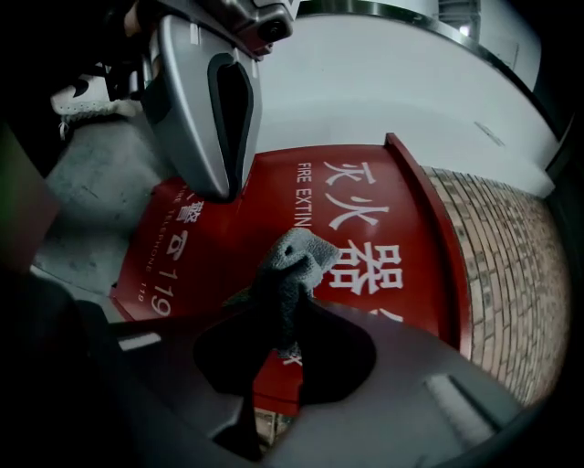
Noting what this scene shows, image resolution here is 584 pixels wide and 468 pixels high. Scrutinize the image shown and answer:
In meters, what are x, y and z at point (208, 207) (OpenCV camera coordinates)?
(-0.132, -0.035, 0.201)

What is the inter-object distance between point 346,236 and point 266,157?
0.629ft

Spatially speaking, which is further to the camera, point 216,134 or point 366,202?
point 366,202

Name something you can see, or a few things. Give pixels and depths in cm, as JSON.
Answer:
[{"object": "grey cloth", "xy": [289, 264], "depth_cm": 10.5}]

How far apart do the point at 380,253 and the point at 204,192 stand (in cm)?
14.3

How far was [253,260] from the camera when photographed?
5.54 inches

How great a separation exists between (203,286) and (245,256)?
6.6 centimetres

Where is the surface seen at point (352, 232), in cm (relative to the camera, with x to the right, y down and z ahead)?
(6.0, 0.3, 12.7)

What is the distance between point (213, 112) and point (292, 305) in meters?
0.132

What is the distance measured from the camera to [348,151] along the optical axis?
0.186 metres

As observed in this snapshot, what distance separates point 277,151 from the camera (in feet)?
0.751

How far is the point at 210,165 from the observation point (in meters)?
0.061

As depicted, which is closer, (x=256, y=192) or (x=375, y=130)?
(x=256, y=192)

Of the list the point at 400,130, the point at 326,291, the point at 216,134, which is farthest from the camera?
the point at 400,130

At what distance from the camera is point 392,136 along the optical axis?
16.5 centimetres

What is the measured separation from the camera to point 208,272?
14.6 centimetres

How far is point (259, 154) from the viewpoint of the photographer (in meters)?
0.238

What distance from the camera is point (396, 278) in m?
0.098
